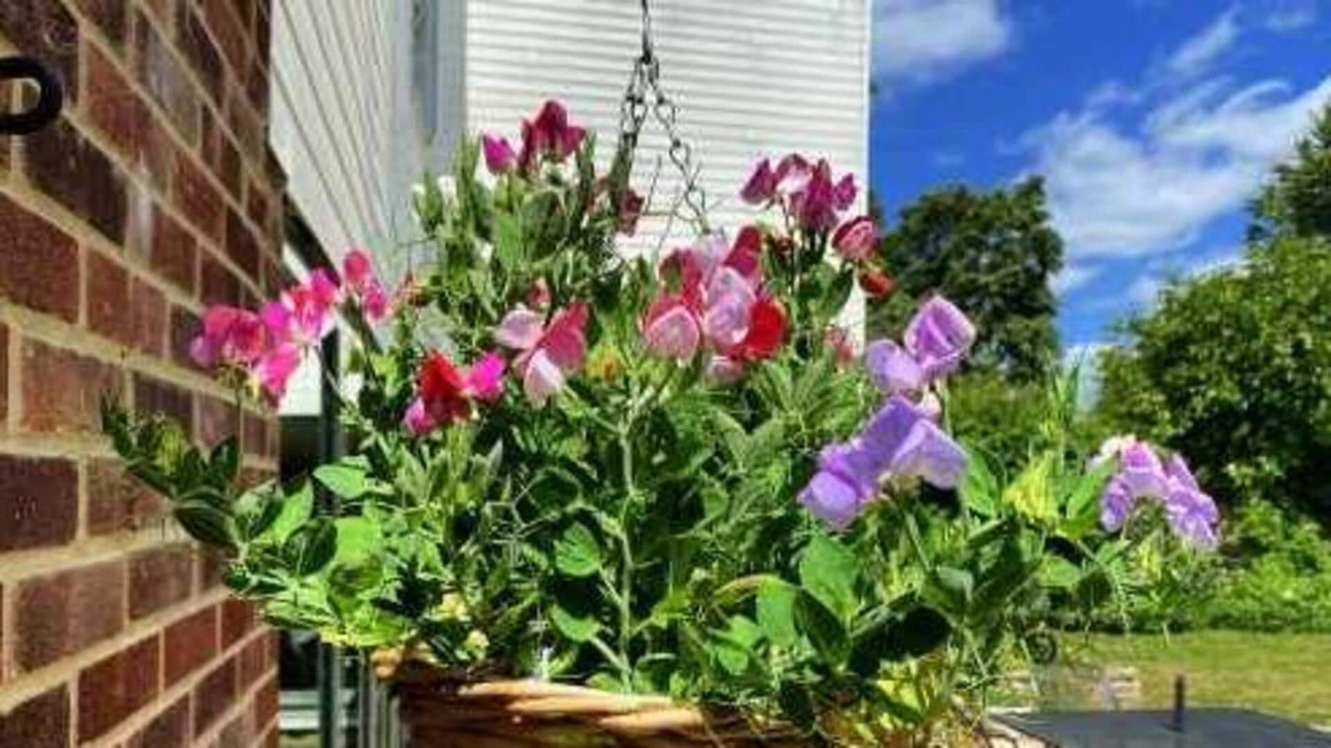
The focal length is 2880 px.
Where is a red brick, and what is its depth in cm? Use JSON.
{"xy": [166, 79], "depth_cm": 205.5}
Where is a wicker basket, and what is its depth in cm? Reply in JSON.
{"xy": [551, 715], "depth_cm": 144.8}
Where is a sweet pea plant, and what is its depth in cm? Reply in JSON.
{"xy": [656, 462], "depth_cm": 158.1}
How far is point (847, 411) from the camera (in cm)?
170.5
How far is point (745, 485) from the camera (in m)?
1.588
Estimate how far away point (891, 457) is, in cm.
135.4
